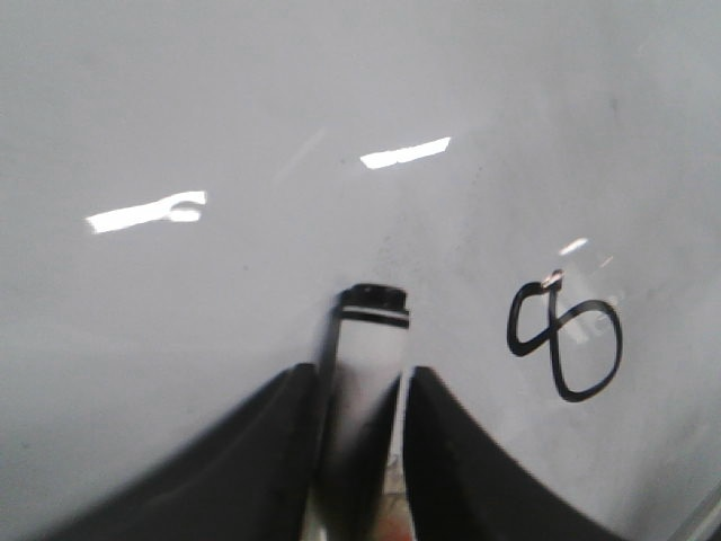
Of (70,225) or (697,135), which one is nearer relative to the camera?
(70,225)

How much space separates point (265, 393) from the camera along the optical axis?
9.8cm

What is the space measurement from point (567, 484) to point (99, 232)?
0.595 feet

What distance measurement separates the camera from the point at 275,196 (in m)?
0.115

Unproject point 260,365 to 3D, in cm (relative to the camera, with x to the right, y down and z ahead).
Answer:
(-2.1, 2.5, 11.9)

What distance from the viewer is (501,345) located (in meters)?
0.168

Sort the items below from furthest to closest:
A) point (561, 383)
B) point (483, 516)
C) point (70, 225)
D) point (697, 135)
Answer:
point (697, 135)
point (561, 383)
point (70, 225)
point (483, 516)

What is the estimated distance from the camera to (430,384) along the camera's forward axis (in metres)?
0.103

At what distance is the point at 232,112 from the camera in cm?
10.7

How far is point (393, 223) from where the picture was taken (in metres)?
0.136

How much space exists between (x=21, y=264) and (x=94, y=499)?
45mm

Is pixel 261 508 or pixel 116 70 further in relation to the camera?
pixel 116 70

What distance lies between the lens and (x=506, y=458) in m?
0.081

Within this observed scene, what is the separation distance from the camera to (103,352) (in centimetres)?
9.9

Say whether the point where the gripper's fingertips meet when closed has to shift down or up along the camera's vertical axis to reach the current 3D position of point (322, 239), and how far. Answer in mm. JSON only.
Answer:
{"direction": "up", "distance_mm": 35}

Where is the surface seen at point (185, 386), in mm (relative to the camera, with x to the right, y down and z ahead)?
(-34, 27, 109)

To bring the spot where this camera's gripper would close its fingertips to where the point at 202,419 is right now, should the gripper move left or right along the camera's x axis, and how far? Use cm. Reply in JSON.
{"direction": "left", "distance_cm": 3.2}

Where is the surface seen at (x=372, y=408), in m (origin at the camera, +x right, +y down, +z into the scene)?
(0.002, 0.033, 0.115)

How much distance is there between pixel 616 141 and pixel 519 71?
0.057 meters

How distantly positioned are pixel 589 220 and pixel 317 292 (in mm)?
109

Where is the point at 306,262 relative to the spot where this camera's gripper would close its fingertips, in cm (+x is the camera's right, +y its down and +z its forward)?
(-1.2, -3.0, 0.6)

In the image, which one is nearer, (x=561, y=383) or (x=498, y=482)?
(x=498, y=482)

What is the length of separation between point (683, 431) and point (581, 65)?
182mm

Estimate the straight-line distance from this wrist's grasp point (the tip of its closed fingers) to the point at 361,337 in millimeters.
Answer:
14

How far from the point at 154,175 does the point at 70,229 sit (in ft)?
0.054

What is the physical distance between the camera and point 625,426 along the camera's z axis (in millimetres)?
223

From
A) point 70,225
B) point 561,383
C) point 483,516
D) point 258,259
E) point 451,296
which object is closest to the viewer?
point 483,516
